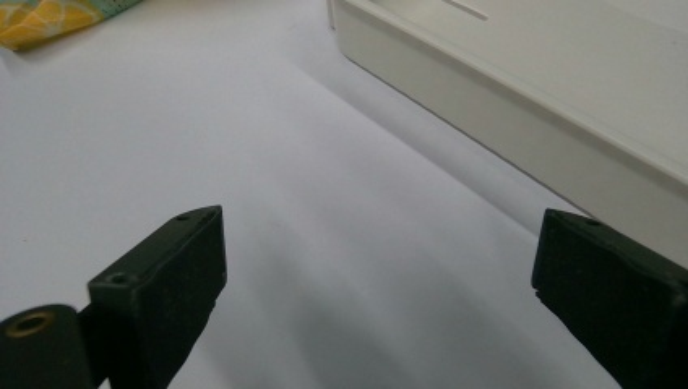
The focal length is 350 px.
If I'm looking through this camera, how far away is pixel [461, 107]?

about 140 mm

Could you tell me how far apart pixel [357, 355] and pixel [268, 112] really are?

about 110 mm

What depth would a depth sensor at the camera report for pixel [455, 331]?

about 115 mm

